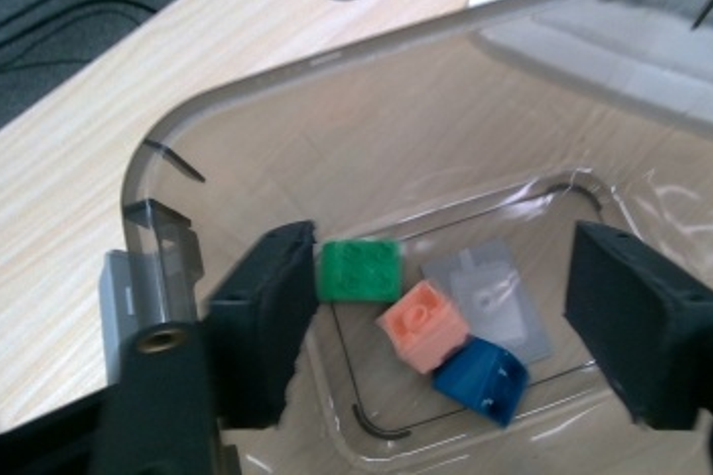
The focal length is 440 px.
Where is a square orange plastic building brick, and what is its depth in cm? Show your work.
Location: (425, 327)
Endpoints: (396, 353), (452, 302)
Span in the image = √((452 - 396)² + (353 - 302)²) = 76 px
Physical span ≈ 3.6 cm
Distance = focal length · physical span / span in the image = 440 · 3.6 / 76 = 20.8 cm
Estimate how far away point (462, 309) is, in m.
0.246
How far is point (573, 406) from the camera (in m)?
0.229
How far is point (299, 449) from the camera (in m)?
0.229
